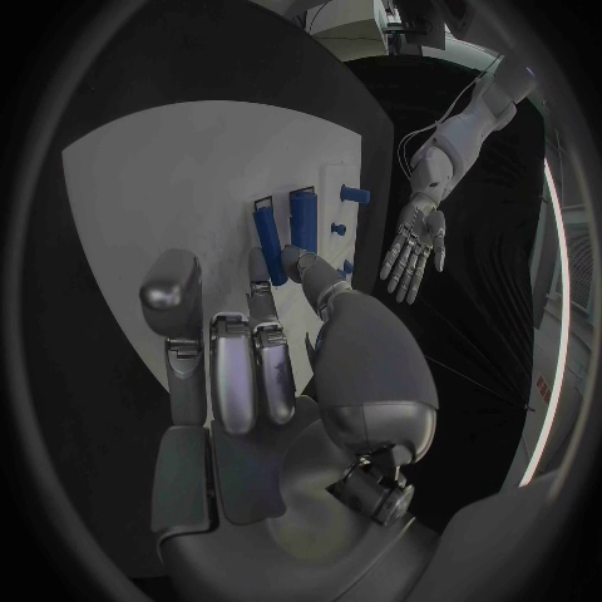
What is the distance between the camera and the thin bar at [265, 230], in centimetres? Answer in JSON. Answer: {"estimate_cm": 12.7}
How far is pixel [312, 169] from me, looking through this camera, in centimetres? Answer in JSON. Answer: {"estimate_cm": 18.4}
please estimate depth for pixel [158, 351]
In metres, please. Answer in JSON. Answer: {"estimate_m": 0.099}
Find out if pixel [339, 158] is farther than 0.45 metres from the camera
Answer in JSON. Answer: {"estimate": false}
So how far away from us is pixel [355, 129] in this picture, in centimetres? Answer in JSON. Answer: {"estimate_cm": 24.4}
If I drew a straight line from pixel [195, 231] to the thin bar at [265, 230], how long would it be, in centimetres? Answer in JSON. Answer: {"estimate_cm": 5.3}
